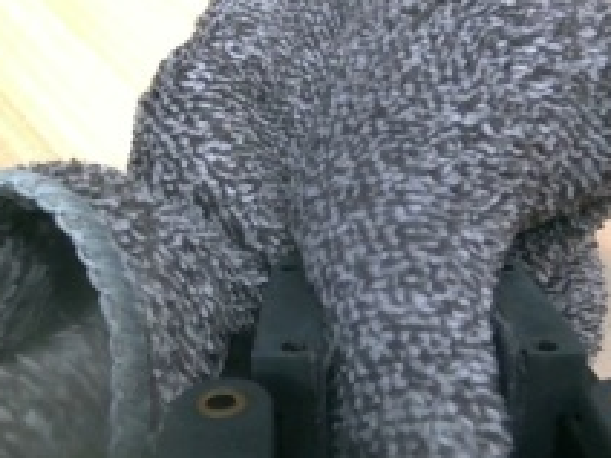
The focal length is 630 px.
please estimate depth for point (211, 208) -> 100 millimeters.
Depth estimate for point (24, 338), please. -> 96 millimeters.
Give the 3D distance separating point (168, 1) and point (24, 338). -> 132 millimeters.
